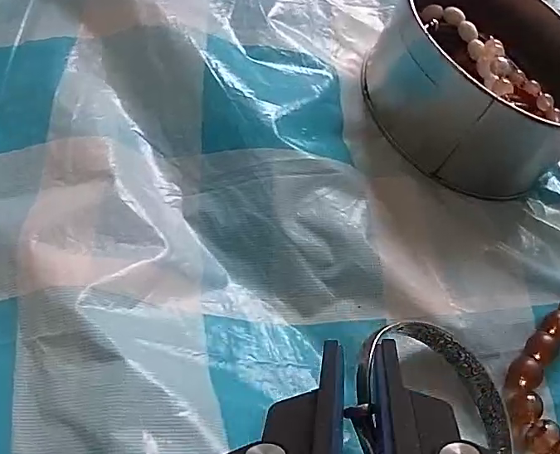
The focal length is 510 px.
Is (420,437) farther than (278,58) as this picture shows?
No

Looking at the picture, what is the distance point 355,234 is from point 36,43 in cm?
14.6

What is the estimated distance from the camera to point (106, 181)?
152mm

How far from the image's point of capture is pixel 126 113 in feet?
0.555

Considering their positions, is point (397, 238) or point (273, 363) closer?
point (273, 363)

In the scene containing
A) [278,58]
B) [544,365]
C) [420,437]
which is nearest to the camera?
[420,437]

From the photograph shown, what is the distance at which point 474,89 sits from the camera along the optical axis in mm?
157

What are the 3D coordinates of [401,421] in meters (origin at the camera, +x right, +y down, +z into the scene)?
(0.021, 0.036, 0.086)

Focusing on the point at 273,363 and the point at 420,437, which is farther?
the point at 273,363

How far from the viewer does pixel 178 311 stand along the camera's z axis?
135mm

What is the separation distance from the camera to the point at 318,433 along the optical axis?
0.086 m

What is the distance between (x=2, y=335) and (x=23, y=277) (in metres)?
0.018

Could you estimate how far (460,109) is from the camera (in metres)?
0.165

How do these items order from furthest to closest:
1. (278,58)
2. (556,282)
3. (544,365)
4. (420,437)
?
1. (278,58)
2. (556,282)
3. (544,365)
4. (420,437)

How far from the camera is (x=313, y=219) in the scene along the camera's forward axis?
0.161 meters

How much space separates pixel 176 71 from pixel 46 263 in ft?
0.275

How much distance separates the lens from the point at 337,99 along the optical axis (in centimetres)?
19.4

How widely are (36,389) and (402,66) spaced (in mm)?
158

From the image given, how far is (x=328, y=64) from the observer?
0.661 ft

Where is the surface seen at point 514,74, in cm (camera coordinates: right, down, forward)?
(10.4, -7.0, 20.5)

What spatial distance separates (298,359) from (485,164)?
102 millimetres

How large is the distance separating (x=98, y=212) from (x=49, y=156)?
1.20 inches

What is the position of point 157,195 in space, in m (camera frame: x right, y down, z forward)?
(-0.038, -0.009, 0.155)
